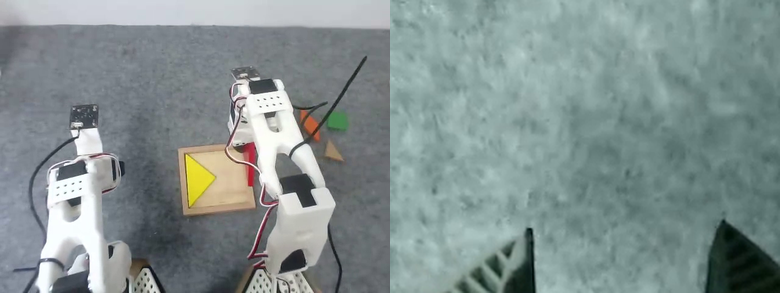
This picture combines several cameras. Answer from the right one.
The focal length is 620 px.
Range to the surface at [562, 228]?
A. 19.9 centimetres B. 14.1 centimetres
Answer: B. 14.1 centimetres
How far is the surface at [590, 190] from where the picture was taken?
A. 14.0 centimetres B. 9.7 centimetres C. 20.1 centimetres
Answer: A. 14.0 centimetres
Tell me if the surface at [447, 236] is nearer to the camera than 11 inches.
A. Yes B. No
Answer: A. Yes
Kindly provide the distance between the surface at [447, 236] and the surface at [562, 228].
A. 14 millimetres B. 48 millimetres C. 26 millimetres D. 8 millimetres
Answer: C. 26 millimetres
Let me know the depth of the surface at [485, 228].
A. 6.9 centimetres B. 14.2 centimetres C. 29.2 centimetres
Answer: B. 14.2 centimetres
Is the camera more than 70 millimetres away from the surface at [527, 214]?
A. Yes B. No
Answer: A. Yes
